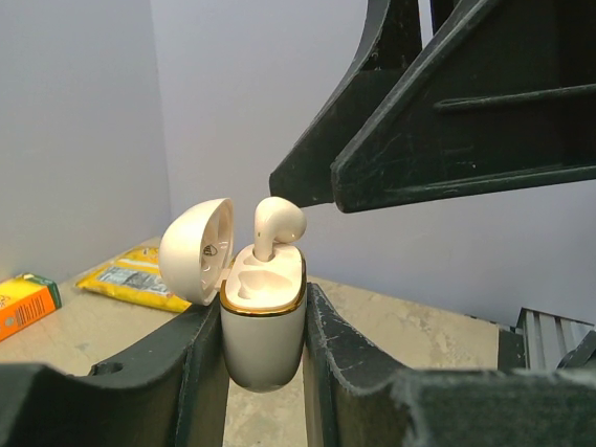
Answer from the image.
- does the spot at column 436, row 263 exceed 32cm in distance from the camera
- Yes.
